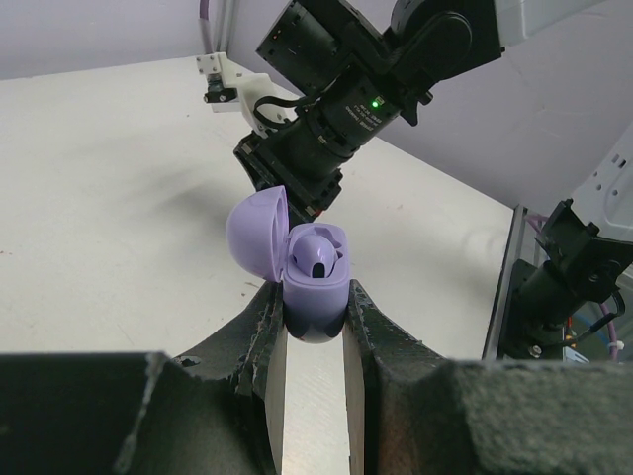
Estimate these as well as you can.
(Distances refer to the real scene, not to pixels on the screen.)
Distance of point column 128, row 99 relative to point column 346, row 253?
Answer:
approximately 58.9 centimeters
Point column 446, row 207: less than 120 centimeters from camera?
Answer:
yes
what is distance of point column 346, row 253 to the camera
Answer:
approximately 12.4 centimeters
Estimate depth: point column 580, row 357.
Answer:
approximately 45.9 centimeters
